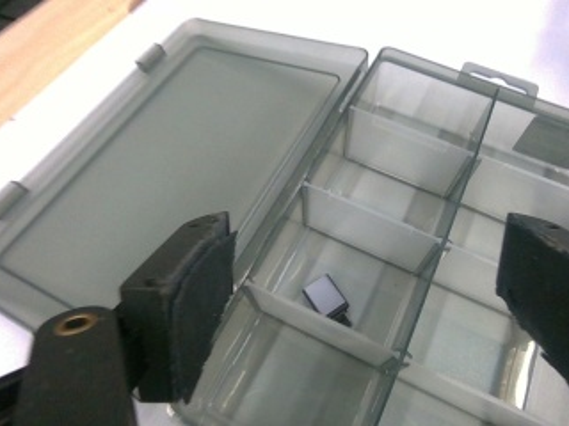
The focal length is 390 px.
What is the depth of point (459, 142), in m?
0.226
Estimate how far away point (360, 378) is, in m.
0.168
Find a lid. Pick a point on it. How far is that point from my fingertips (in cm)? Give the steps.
Where the fingertips would meet: pixel (365, 238), depth ≈ 11.4 cm
Lid: pixel (184, 151), depth ≈ 22.1 cm
Ahead = object depth − fingertip depth = 22.1 − 11.4 = 10.7 cm
Right of the fingertips ≈ -9.5 cm
Down from the fingertips ≈ -4.3 cm
Straight-line distance = √(ahead² + right² + down²) = √(10.7² + (-9.5)² + (-4.3)²) = 14.9 cm
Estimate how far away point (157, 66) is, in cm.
24.9
